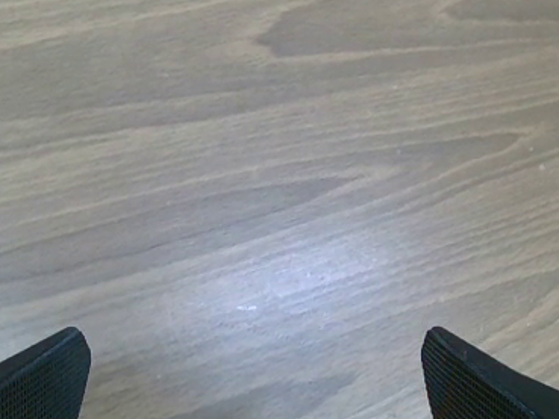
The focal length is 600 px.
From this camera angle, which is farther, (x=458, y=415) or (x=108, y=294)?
(x=108, y=294)

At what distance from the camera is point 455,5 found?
318 mm

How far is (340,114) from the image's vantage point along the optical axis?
27.4 cm

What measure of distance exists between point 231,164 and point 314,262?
0.053m

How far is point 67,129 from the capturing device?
230mm

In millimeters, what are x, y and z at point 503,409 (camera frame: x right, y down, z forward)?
(37, 33, 94)

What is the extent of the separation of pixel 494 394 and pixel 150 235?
0.518 feet

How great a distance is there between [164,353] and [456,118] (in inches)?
7.11

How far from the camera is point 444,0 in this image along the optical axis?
1.039 feet

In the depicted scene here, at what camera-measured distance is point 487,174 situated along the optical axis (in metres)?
0.292

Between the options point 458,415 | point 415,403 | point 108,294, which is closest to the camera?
point 458,415

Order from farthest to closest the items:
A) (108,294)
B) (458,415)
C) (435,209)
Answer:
(435,209) > (108,294) > (458,415)

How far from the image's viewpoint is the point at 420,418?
242 millimetres

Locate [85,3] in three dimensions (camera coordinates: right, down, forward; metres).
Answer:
(-0.079, -0.084, 0.249)

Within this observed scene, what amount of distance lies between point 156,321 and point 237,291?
34 millimetres

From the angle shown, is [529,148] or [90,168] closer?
[90,168]

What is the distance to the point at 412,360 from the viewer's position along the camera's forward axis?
0.815 feet

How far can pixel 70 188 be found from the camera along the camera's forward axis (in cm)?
22.4

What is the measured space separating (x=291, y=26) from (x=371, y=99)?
49 millimetres

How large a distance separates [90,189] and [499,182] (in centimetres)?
19.2

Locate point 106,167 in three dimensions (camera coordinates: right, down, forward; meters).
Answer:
(-0.067, -0.016, 0.231)

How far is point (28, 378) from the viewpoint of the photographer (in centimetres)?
11.2

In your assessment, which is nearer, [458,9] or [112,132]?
[112,132]
